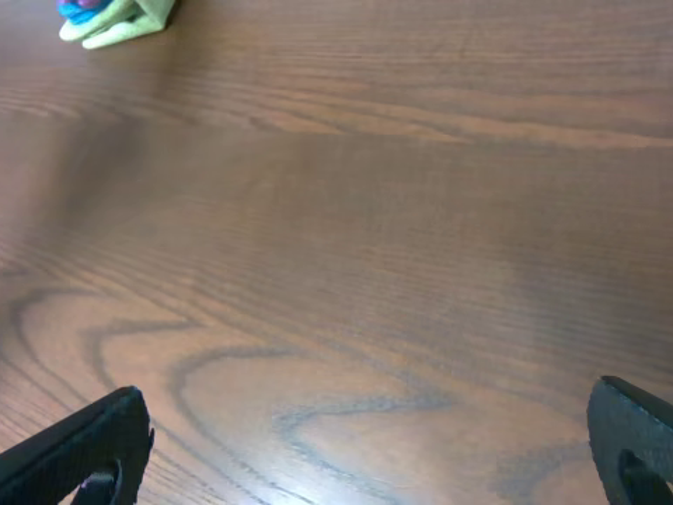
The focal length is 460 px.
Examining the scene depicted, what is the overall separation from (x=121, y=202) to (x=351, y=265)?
0.254m

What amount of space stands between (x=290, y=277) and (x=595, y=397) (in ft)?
0.861

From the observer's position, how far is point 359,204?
1.123 feet

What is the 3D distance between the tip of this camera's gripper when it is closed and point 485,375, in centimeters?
18.8

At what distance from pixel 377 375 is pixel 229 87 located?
0.326m

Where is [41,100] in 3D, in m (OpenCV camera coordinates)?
(-0.370, -0.191, 0.583)

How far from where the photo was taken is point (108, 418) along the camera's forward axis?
0.084 meters

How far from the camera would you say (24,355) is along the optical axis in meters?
0.405

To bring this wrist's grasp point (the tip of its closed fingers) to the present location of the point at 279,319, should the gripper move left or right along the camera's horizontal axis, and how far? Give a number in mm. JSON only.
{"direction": "left", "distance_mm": 44}

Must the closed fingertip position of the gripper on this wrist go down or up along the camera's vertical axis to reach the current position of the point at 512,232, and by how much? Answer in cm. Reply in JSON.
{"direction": "up", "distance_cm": 4.8}

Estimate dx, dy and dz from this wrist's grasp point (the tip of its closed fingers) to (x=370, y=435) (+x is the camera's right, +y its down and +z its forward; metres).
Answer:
(0.016, 0.075, 0.175)

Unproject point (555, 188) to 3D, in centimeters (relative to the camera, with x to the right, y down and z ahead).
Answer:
(14.4, -4.2, 29.1)

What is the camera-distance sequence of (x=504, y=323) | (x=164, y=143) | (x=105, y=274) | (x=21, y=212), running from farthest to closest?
1. (x=21, y=212)
2. (x=164, y=143)
3. (x=105, y=274)
4. (x=504, y=323)

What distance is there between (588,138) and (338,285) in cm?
19.7

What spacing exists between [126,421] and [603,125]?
32.4 centimetres

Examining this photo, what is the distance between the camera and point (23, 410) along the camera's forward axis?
37.9 centimetres

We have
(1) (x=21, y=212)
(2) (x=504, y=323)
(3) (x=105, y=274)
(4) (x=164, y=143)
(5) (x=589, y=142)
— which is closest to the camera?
(2) (x=504, y=323)

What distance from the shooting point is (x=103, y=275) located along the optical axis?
16.17 inches

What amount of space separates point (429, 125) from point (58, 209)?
38.2cm

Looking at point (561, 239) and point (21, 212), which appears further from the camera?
point (21, 212)

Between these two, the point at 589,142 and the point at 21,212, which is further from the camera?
the point at 21,212

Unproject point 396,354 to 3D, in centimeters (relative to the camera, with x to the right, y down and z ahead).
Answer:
(3.8, 6.4, 28.5)

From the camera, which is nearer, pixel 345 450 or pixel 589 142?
pixel 345 450

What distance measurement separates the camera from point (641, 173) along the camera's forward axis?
0.274 m

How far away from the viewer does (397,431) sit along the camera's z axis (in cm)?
26.6

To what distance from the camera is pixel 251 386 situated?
31.3 centimetres

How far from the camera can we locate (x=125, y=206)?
1.438 ft
